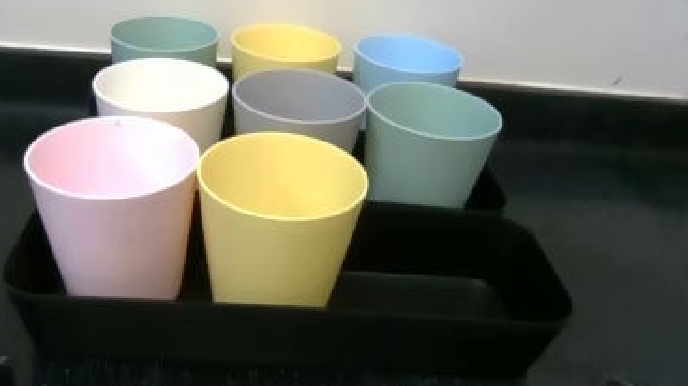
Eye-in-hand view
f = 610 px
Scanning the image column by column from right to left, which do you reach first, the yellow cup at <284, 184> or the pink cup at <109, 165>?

the yellow cup

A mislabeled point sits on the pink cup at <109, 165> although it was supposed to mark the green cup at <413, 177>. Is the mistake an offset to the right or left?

left

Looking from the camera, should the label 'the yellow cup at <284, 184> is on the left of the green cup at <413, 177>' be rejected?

no

